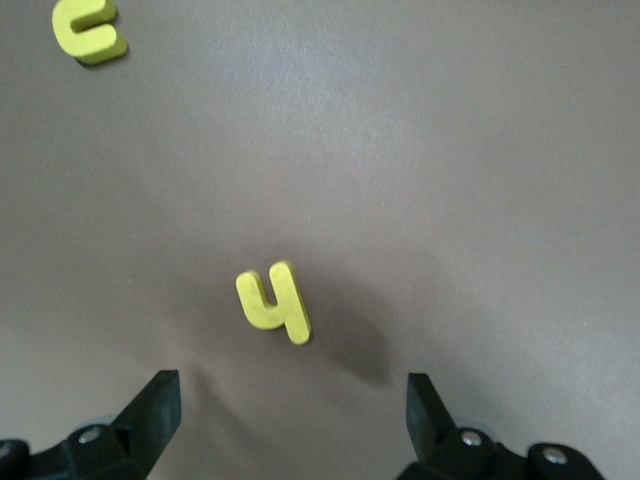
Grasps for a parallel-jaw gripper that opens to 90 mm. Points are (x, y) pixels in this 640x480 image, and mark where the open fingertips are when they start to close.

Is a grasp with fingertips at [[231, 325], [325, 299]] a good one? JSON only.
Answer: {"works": true}

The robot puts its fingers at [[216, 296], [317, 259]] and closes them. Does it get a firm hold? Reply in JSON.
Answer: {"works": true}

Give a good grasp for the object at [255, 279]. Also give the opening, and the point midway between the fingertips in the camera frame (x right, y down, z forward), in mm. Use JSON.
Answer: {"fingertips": [[225, 321], [328, 288]], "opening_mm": 46, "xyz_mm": [-19, 27, 162]}

